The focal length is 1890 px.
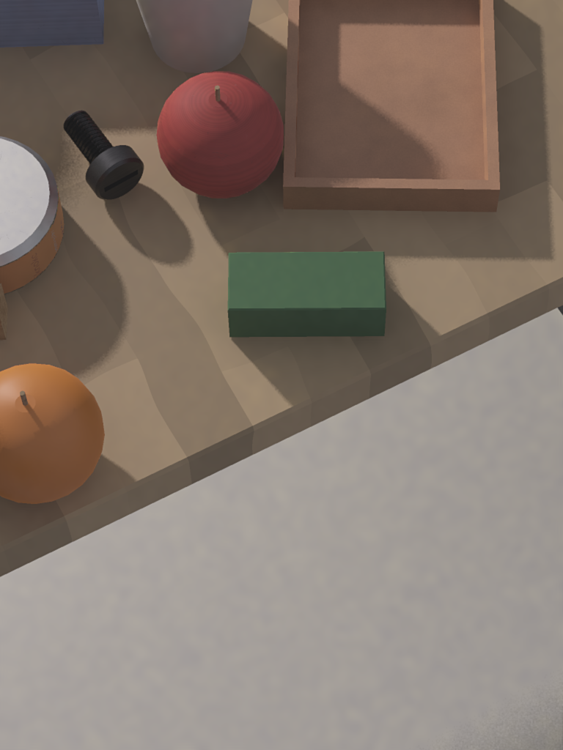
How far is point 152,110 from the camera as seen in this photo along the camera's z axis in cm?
104.7

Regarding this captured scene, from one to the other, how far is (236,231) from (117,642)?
775 mm

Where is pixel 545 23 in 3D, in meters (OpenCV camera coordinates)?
(0.149, -0.199, 1.073)

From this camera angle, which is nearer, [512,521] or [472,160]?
[472,160]

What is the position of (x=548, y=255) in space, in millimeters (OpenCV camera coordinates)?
(141, -63, 998)

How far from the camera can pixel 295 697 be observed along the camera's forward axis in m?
1.677

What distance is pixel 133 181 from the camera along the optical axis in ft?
3.324

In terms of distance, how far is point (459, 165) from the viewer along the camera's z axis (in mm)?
1023

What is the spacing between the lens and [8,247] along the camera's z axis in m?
0.964

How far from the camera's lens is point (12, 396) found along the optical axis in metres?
0.891

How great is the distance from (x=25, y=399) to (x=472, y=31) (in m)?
0.357

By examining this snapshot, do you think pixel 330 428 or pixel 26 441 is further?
pixel 330 428

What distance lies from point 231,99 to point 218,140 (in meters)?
0.024

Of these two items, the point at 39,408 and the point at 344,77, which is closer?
the point at 39,408

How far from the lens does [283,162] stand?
1.029 meters

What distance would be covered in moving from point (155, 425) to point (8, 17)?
257 millimetres

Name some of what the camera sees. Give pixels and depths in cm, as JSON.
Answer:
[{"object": "bolt", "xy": [104, 158], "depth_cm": 99.6}]

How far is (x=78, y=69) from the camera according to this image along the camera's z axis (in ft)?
3.481
